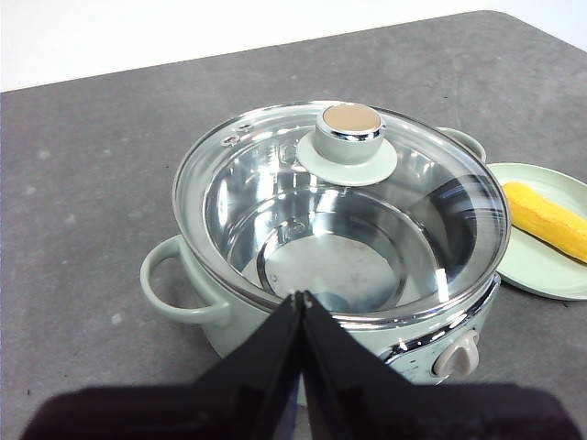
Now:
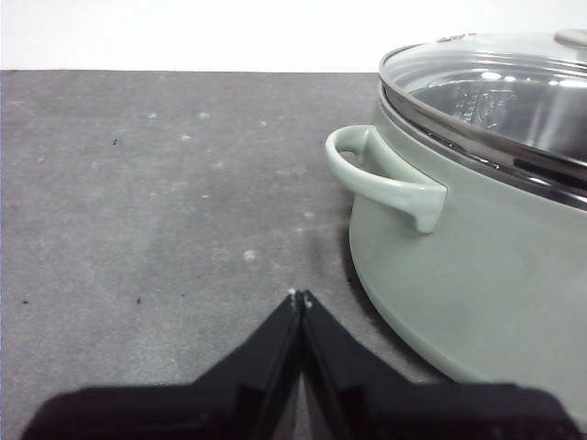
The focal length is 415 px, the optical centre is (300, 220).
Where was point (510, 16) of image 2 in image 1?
out of view
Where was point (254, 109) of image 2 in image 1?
[95, 134]
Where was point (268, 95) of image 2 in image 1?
[107, 110]
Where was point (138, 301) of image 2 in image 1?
[28, 392]
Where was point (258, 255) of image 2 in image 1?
[124, 316]
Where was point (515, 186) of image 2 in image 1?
[262, 310]
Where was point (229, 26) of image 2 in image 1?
[46, 35]
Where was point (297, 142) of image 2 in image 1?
[145, 171]
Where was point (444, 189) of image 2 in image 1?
[228, 304]
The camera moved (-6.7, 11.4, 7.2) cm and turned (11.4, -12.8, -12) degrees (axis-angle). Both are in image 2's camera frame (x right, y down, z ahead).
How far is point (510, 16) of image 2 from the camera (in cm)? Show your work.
In image 1: out of view, so can't triangulate
Depth ≈ 74.2 cm
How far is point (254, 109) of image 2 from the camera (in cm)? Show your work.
In image 1: (95, 134)
Lens distortion: small
With the camera's turn undone = (95, 134) rotated by (-11.4, 12.8, 12) degrees = (215, 193)
Parallax in y = 193 - 109 = 84 px
Pixels from centre = 193 - 220 = -27 px
Depth = (focal length × move down - pixels from centre × move ahead) / parallax = (415 × 11.4 - (-27) × 7.2) / 84 = (4731 - (-194.4)) / 84 = 4925.4 / 84 = 58.6 cm
